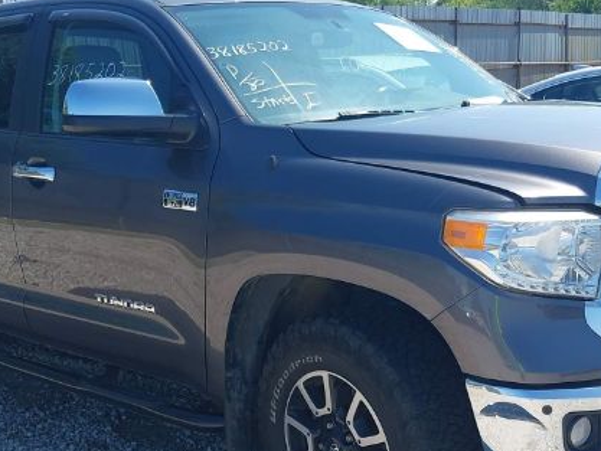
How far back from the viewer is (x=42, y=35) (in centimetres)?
448

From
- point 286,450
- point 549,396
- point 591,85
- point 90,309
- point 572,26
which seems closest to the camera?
point 549,396

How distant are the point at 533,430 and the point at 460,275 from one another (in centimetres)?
48

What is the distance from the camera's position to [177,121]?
3597 millimetres

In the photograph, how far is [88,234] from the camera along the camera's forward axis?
158 inches

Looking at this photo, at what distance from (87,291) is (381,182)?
1.56 m

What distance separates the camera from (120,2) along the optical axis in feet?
13.8

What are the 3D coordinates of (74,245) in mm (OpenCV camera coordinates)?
(-938, 84, 4090)

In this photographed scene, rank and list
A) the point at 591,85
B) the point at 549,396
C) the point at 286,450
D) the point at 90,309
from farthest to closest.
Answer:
the point at 591,85 > the point at 90,309 > the point at 286,450 > the point at 549,396

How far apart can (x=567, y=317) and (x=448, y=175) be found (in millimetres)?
558

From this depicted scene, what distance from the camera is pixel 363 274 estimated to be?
3.06 meters

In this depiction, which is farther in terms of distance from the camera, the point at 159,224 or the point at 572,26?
the point at 572,26

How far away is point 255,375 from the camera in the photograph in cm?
353

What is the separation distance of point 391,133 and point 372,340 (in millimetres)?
704

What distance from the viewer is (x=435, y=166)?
3067mm

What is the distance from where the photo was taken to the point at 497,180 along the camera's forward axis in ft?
9.55

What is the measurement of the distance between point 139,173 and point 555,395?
1.82m

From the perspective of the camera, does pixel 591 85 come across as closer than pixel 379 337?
No

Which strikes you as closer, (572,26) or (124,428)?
(124,428)

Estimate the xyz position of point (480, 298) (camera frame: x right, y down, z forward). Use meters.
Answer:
(0.51, 0.21, 2.81)

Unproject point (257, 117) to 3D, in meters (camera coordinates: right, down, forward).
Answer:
(-0.16, -0.39, 3.61)

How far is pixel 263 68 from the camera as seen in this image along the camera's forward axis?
152 inches

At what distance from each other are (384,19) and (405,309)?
1.97m
